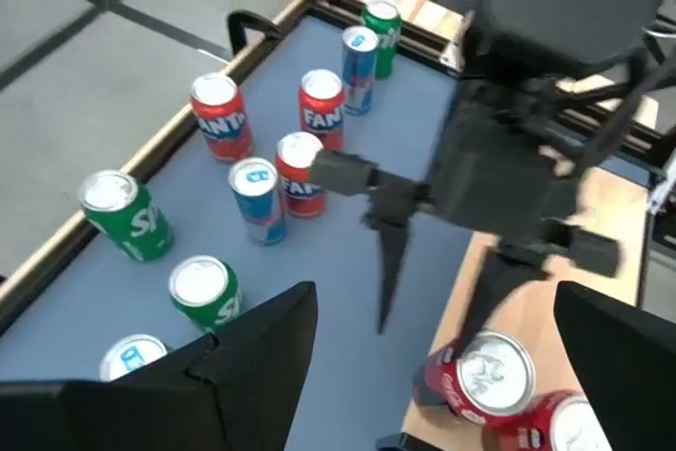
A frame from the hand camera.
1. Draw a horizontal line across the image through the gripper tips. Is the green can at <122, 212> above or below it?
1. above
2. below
1
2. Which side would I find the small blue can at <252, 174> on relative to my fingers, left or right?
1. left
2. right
1
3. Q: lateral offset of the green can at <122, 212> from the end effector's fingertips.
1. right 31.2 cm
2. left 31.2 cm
2
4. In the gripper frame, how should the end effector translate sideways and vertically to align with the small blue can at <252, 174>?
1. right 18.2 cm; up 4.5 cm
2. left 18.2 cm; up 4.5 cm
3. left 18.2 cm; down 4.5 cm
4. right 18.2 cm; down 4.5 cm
3
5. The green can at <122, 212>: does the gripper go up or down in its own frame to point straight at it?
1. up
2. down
2
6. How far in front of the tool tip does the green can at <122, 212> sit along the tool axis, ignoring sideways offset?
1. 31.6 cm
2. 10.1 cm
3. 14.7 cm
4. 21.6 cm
1
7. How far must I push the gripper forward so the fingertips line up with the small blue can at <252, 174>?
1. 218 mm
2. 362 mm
2
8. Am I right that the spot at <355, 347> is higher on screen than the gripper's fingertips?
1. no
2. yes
1
